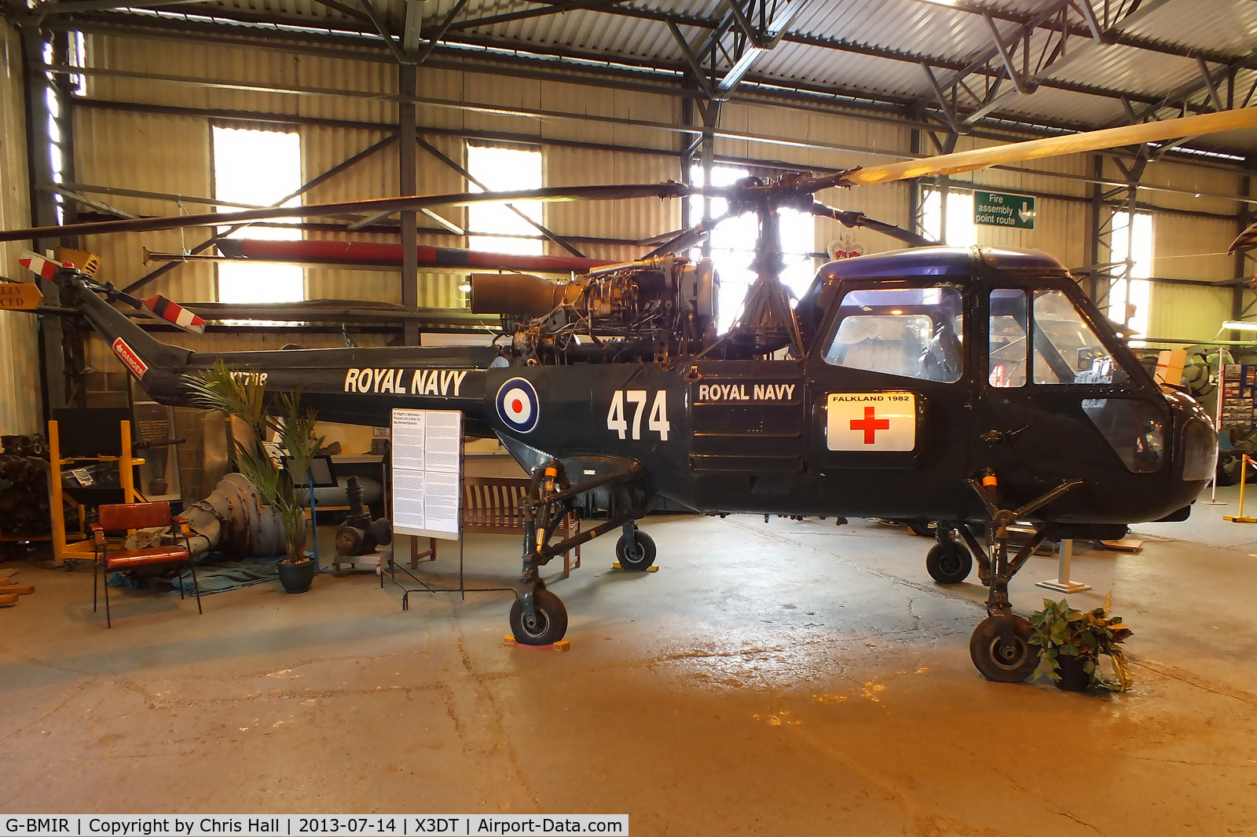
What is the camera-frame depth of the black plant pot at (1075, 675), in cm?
385.2
